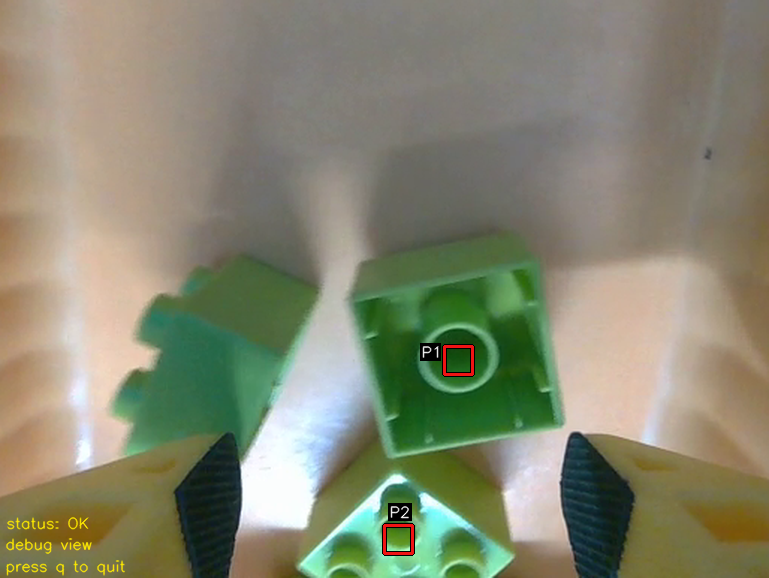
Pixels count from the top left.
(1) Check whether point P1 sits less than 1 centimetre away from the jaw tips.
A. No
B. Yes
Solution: A
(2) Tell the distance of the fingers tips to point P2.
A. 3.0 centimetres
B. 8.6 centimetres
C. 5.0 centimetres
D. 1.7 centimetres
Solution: A
